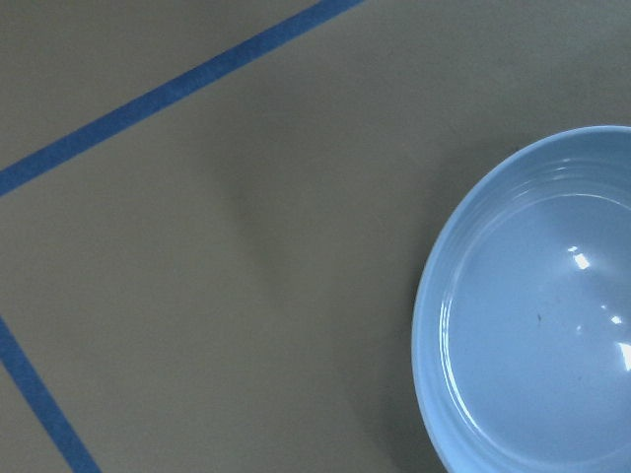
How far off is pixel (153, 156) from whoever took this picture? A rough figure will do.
About 21 centimetres
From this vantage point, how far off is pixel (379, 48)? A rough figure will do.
About 23 centimetres
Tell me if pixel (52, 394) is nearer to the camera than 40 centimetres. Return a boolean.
True
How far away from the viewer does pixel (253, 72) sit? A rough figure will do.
About 22 centimetres
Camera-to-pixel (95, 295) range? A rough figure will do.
About 21 centimetres
